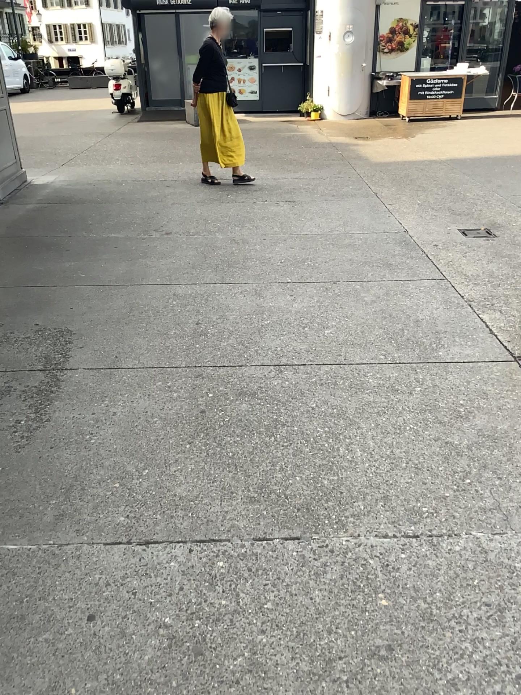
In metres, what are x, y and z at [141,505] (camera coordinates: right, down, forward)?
(-0.41, 0.57, 1.98)

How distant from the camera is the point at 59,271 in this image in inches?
161

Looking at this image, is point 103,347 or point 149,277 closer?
point 103,347

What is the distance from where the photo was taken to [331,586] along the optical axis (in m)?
1.66

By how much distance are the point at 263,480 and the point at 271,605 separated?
528mm

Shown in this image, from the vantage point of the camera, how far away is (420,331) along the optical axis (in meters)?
3.13

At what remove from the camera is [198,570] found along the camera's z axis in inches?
68.0

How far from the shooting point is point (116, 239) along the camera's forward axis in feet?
15.5

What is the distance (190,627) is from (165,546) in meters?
0.31

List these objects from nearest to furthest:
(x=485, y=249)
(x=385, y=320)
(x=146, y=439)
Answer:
1. (x=146, y=439)
2. (x=385, y=320)
3. (x=485, y=249)

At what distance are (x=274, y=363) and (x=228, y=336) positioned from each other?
39 centimetres

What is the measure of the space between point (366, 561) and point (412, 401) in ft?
3.08

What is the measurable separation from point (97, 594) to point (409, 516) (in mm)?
1002

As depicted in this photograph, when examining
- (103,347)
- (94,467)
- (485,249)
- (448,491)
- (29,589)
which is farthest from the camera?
(485,249)

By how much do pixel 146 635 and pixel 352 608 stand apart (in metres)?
0.56

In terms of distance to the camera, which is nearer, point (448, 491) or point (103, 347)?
point (448, 491)

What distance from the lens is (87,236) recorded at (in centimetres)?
481

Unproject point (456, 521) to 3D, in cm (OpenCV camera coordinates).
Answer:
(64, 59, 188)

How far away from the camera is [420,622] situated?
156 cm

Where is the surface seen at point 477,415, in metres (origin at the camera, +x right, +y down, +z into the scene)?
(0.91, 0.32, 2.41)

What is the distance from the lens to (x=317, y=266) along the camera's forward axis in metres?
4.11

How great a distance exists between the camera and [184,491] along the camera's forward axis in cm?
204
